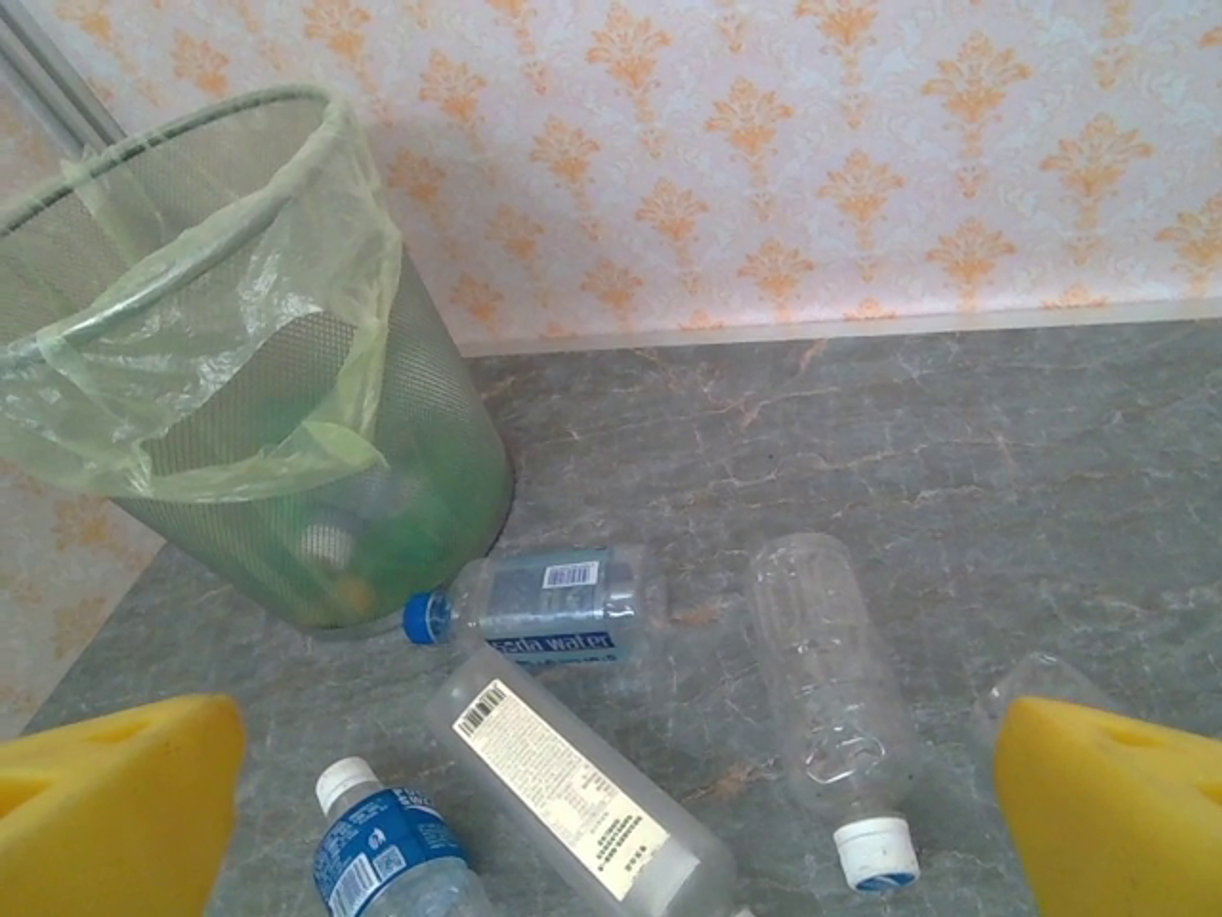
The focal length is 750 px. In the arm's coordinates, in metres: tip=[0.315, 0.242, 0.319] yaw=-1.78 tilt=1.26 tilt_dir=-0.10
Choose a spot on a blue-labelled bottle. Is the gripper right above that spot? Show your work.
Blue-labelled bottle: at (548, 606)
Going straight down, the gripper lands: below the image
Error right in the image ≈ -0.123 m
Error up in the image ≈ 0.195 m
Image right, in the arm's axes = (cos(yaw), sin(yaw)) = (cos(-1.78), sin(-1.78)) = (-0.208, -0.978)
Image up, in the arm's axes = (-sin(yaw), cos(yaw)) = (0.978, -0.208)
Move = error right · image right + error up · image up = -0.123 · (-0.208, -0.978) + 0.195 · (0.978, -0.208) = (0.216, 0.080) m
Goal = tip + move = (0.315, 0.242) + (0.216, 0.080) = (0.531, 0.322) m
Distance to move = √(0.216² + 0.080²) = 0.230 m
Lined up (within 0.02 m)? 0.230 ≥ 0.02, so no
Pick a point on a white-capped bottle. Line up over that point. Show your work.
White-capped bottle: at (621, 841)
Going straight down, the gripper lands: below the image
Error right in the image ≈ -0.081 m
Error up in the image ≈ 0.067 m
Image right, in the arm's axes = (cos(yaw), sin(yaw)) = (cos(-1.78), sin(-1.78)) = (-0.208, -0.978)
Image up, in the arm's axes = (-sin(yaw), cos(yaw)) = (0.978, -0.208)
Move = error right · image right + error up · image up = -0.081 · (-0.208, -0.978) + 0.067 · (0.978, -0.208) = (0.082, 0.065) m
Goal = tip + move = (0.315, 0.242) + (0.082, 0.065) = (0.397, 0.307) m
Distance to move = √(0.082² + 0.065²) = 0.105 m
Lined up before the move (within 0.02 m)? 0.105 ≥ 0.02, so no
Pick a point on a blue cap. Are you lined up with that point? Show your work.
Blue cap: at (426, 612)
Going straight down, the gripper lands: below the image
Error right in the image ≈ -0.212 m
Error up in the image ≈ 0.217 m
Image right, in the arm's axes = (cos(yaw), sin(yaw)) = (cos(-1.78), sin(-1.78)) = (-0.208, -0.978)
Image up, in the arm's axes = (-sin(yaw), cos(yaw)) = (0.978, -0.208)
Move = error right · image right + error up · image up = -0.212 · (-0.208, -0.978) + 0.217 · (0.978, -0.208) = (0.256, 0.162) m
Goal = tip + move = (0.315, 0.242) + (0.256, 0.162) = (0.571, 0.404) m
Distance to move = √(0.256² + 0.162²) = 0.303 m
Lined up (within 0.02 m)? 0.303 ≥ 0.02, so no
